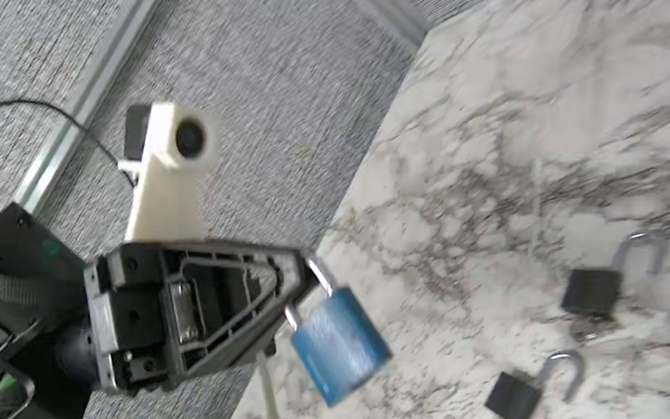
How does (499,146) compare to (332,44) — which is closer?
(499,146)

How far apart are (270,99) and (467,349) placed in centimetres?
53.7

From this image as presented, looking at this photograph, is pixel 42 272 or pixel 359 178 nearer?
pixel 42 272

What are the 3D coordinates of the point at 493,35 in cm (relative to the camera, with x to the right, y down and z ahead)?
(20.0, -20.4, 64.3)

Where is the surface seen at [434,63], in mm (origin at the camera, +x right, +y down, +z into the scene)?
(145, -200, 745)

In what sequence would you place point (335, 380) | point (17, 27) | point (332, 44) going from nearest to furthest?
point (335, 380)
point (17, 27)
point (332, 44)

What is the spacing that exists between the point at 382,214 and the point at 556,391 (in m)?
0.352

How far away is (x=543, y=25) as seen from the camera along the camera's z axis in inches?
21.97

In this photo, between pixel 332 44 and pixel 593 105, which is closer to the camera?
pixel 593 105

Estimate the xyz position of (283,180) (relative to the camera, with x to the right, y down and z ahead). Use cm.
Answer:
(-9.0, -4.2, 80.5)

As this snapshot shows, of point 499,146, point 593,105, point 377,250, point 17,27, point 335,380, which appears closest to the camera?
point 335,380

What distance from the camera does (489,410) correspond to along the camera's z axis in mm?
329

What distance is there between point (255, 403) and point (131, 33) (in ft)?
1.713

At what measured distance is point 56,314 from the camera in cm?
26.3

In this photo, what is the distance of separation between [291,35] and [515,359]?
2.062 ft

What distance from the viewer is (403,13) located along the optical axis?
0.864 m

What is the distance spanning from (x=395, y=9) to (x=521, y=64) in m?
0.369

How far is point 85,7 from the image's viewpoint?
67.4cm

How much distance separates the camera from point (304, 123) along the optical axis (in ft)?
2.696

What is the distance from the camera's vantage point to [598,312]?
0.308 metres

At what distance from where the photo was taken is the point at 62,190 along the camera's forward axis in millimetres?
661

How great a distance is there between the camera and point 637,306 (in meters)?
0.301

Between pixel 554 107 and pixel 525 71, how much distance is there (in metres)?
0.086
